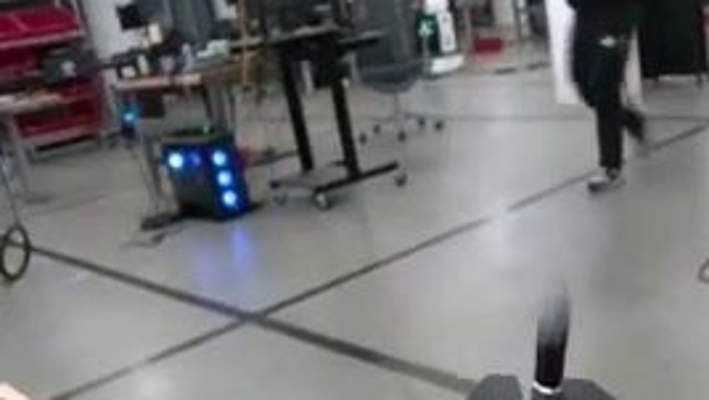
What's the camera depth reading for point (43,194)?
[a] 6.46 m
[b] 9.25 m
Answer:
a
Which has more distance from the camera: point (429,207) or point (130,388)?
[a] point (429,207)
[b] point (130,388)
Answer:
a
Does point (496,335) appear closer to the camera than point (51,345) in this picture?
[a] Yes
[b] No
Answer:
a
